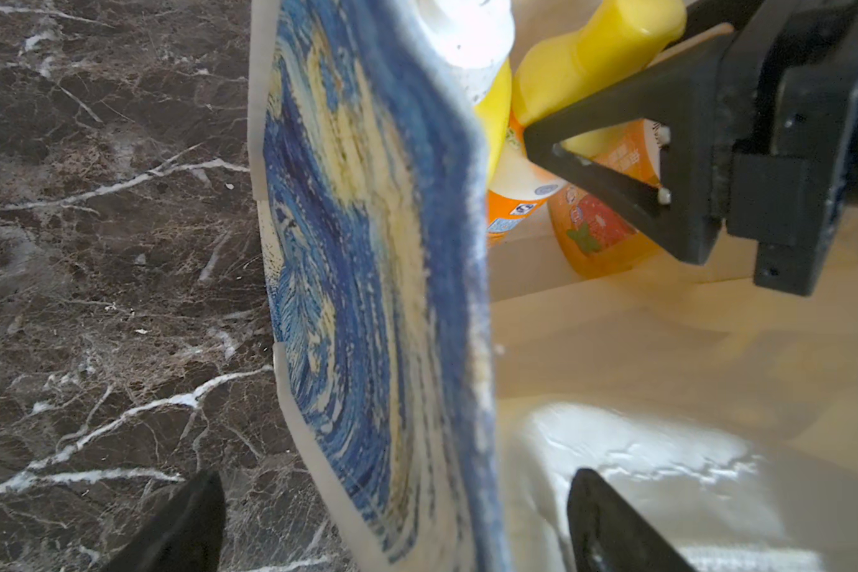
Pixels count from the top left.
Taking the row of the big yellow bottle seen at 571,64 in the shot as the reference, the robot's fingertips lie below it.
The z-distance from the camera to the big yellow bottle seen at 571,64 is 16.3 cm.
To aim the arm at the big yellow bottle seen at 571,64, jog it 6.9 cm to the right and 7.7 cm up.
